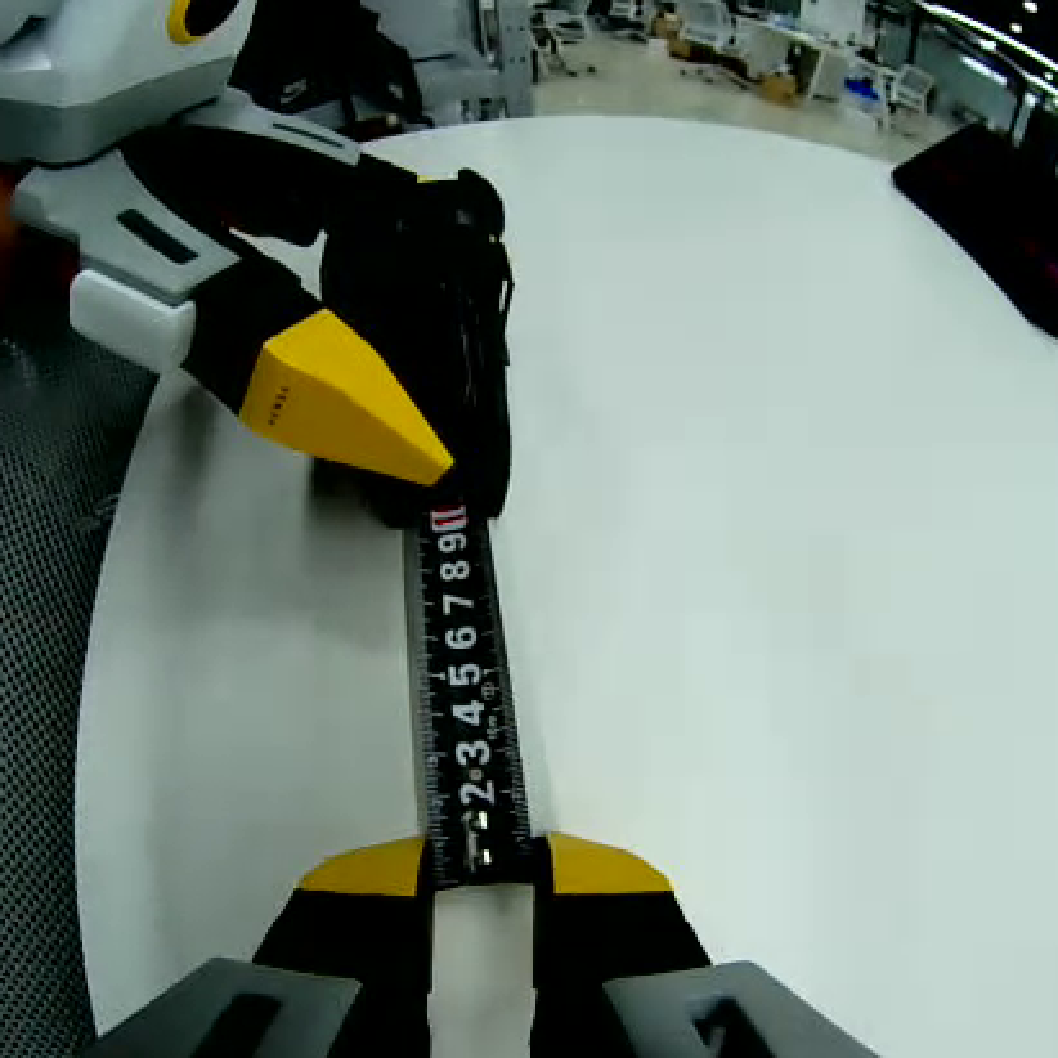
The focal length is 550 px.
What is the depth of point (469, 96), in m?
0.737
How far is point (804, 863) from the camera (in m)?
0.114
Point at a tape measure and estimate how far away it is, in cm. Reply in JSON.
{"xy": [474, 801], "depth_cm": 10.9}
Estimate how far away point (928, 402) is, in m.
0.180
